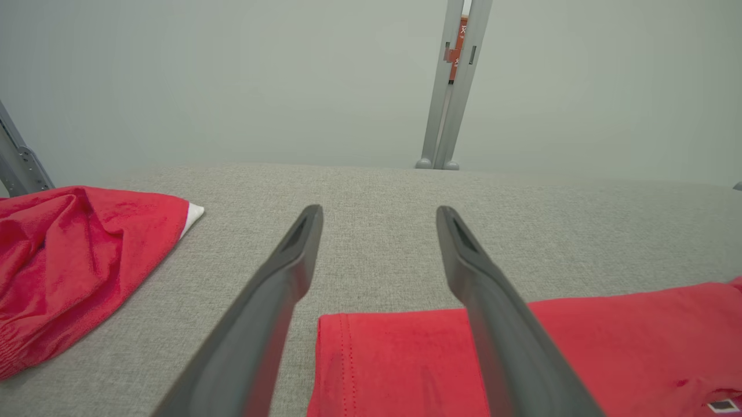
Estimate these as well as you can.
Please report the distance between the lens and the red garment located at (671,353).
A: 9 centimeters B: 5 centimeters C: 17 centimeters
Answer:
C
